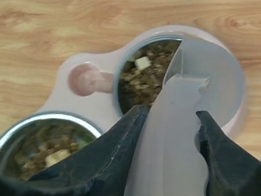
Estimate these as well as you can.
Find the depth of the pale plastic scoop @ (208,77). No need to be exact. Tell me briefly.
=> About 0.18 m.
Which is the more distant of point (170,58) and point (25,112)? Tell me briefly.
=> Point (25,112) is more distant.
What is the depth value of the bowl @ (120,86)? No need to be exact. Tell me briefly.
=> About 0.34 m from the camera.
What distance is point (237,50) from the camera at? No need to be exact. Tell me briefly.
=> I'd say 0.37 m.
Tell me the distance from the viewpoint to point (30,150). No need to be exact. Tell me briefly.
=> Roughly 0.36 m.
